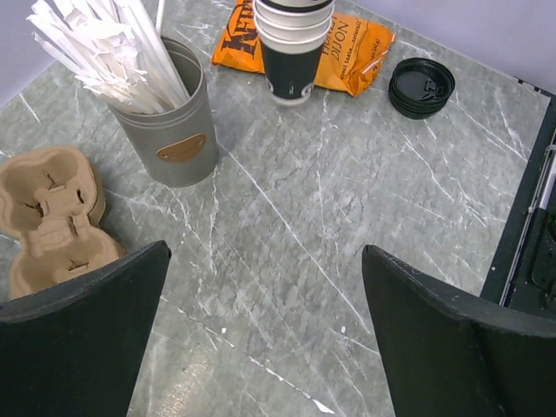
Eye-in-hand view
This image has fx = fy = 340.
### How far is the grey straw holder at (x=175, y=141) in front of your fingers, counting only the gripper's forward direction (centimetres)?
about 20.6 centimetres

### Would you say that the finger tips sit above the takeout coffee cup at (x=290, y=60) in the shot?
no

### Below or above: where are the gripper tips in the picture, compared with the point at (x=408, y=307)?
above

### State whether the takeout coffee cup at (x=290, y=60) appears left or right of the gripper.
right

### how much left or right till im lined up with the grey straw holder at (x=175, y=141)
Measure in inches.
4.2 inches to the left

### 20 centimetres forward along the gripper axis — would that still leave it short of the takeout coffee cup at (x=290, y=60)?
yes

